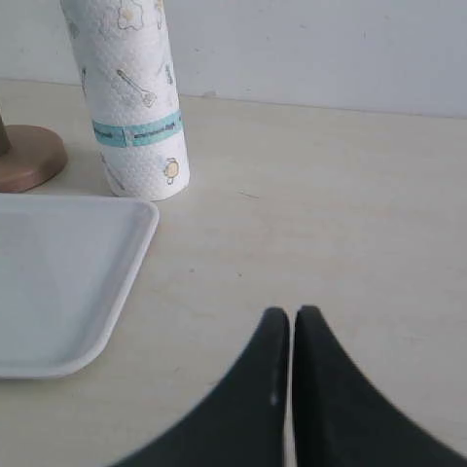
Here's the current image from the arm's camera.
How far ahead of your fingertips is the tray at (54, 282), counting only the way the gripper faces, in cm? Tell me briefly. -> About 23.2 cm.
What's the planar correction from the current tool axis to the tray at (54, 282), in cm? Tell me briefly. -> It's 18.3 cm left and 10.8 cm down.
